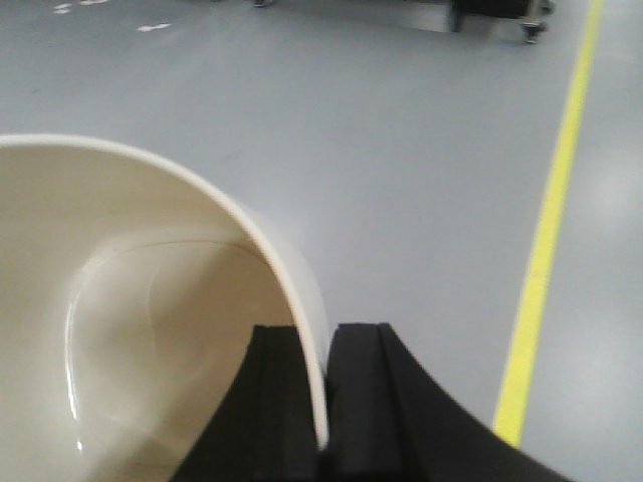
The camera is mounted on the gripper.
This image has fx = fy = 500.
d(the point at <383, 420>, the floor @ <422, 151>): 1.691m
